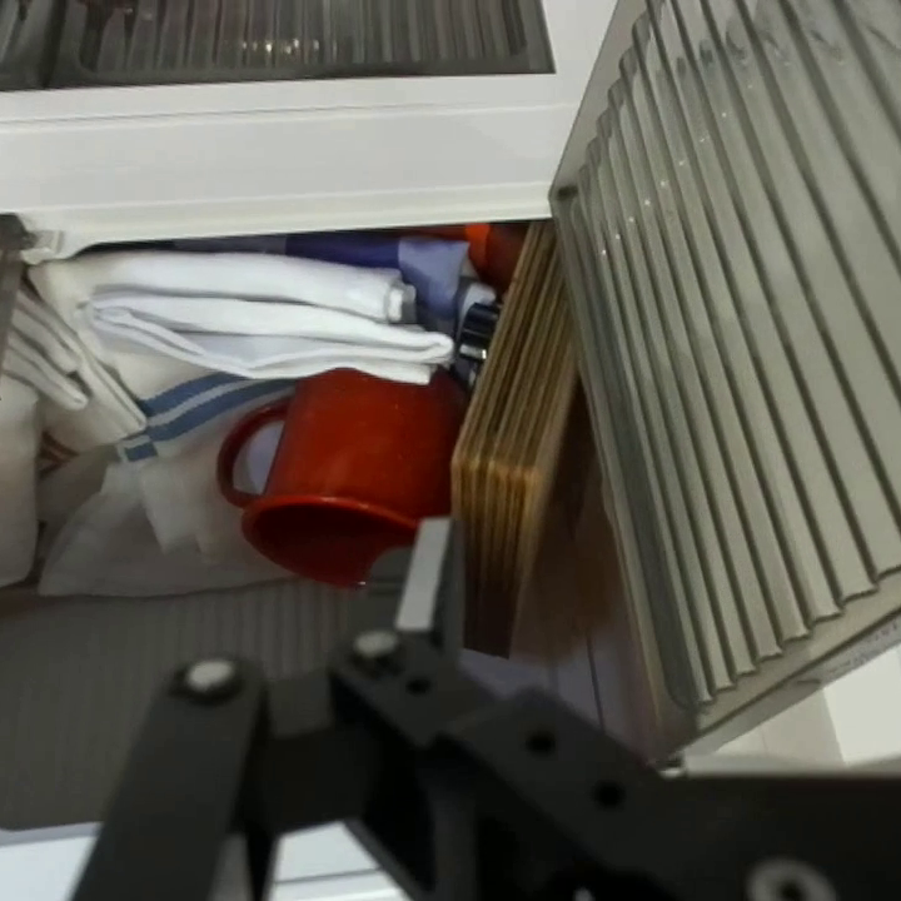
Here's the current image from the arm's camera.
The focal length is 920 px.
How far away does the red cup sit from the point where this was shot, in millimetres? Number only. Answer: 347
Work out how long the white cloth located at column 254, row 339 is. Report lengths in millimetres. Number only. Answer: 132
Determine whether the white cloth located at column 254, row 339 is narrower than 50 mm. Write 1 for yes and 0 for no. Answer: 1
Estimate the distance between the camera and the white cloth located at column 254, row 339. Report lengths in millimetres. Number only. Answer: 339
